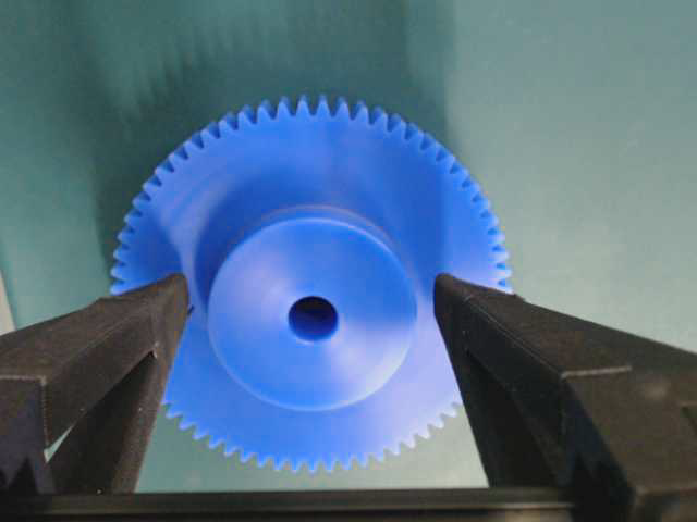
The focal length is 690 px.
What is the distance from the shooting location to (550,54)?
0.574 feet

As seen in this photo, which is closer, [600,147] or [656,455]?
[656,455]

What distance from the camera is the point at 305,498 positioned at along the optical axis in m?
0.080

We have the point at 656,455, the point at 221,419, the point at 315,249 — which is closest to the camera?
the point at 656,455

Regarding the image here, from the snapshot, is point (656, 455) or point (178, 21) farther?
point (178, 21)

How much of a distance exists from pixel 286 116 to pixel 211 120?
0.077 feet

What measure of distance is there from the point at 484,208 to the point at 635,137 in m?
0.046

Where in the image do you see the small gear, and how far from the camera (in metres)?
[310, 277], 0.169 metres

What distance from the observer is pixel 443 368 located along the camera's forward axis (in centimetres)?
18.5

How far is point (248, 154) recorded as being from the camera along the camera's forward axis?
168mm

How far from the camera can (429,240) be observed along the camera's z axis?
175 millimetres

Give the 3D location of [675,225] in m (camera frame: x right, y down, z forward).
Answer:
(0.094, -0.008, 0.191)

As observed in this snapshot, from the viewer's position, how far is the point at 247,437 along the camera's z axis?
7.55 inches

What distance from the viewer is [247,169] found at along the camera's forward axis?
169 millimetres

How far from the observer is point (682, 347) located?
0.203m

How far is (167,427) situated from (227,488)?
0.028 metres

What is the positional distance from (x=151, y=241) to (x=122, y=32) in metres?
0.052

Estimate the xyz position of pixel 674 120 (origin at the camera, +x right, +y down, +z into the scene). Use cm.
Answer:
(8.9, -3.6, 18.1)
